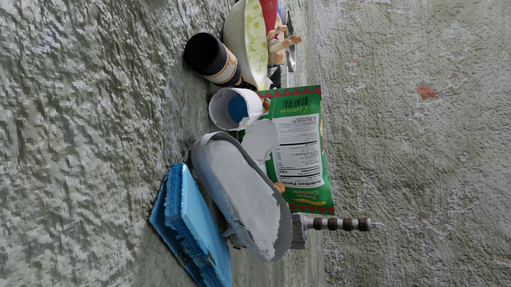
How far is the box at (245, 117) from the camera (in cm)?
65.9
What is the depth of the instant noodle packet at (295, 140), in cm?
72.8
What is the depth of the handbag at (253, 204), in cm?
67.6
